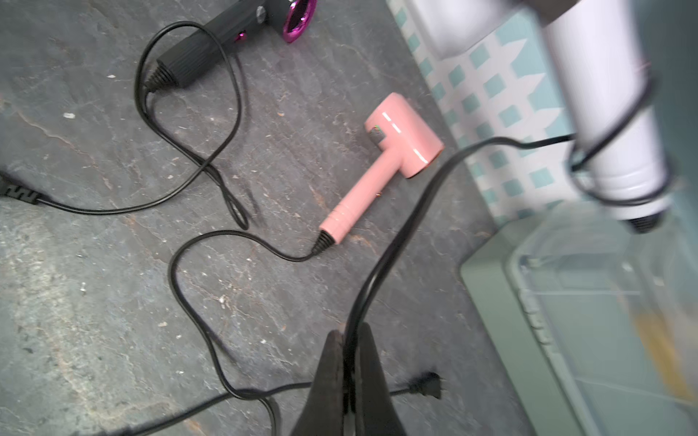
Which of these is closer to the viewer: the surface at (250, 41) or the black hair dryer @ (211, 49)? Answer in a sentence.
Of the surface at (250, 41) and the black hair dryer @ (211, 49), the one in front from the camera's view is the black hair dryer @ (211, 49).
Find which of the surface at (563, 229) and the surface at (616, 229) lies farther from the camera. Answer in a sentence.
In this photo, of the surface at (563, 229) and the surface at (616, 229), the more distant one is the surface at (563, 229).
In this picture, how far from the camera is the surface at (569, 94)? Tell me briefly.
The camera is separated from the surface at (569, 94) by 6.0in.
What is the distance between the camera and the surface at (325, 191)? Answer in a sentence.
From where the picture was taken, the surface at (325, 191) is about 14.0in away.
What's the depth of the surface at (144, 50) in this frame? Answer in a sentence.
The distance from the camera to the surface at (144, 50) is 11.2in.
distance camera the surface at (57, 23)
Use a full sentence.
The distance from the camera to the surface at (57, 23) comes out to 10.5in.
